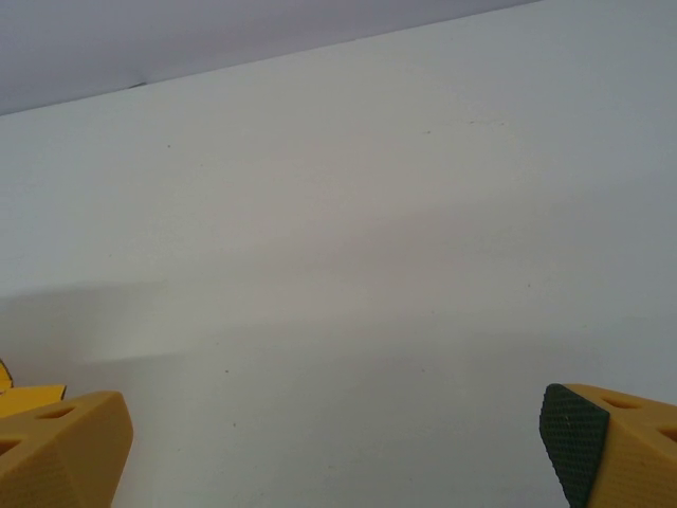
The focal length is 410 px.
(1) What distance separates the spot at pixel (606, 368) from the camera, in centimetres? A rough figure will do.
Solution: 15
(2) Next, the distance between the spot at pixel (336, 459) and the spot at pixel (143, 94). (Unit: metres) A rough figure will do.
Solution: 0.36
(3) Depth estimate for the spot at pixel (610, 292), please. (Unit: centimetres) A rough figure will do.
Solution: 17
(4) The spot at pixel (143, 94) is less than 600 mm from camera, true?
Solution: yes
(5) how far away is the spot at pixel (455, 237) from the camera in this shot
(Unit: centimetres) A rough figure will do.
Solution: 20
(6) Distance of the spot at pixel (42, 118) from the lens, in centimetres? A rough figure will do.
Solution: 38
